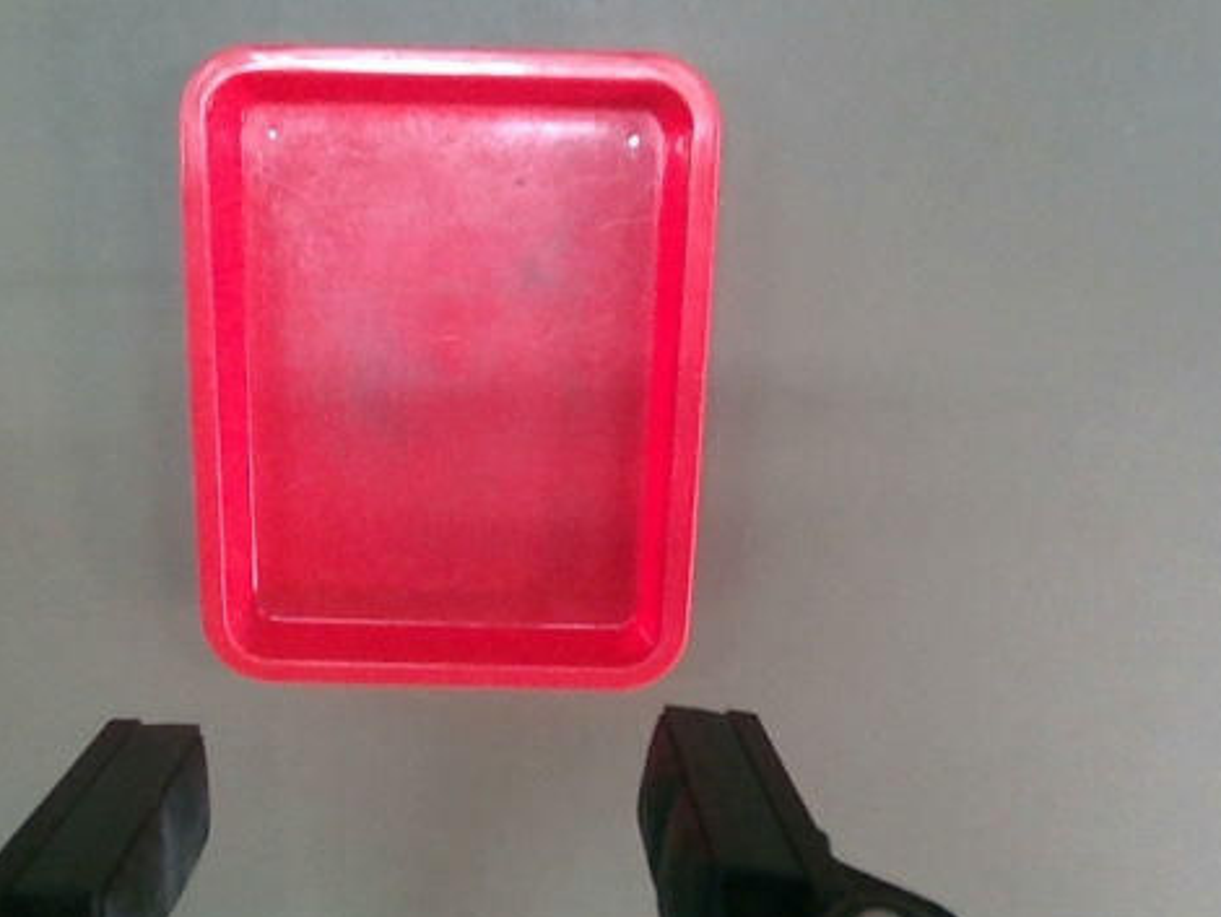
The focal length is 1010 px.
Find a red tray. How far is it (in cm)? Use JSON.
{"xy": [448, 250], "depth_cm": 53.2}
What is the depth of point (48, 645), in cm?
58.5
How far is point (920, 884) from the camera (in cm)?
61.4
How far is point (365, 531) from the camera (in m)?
0.564
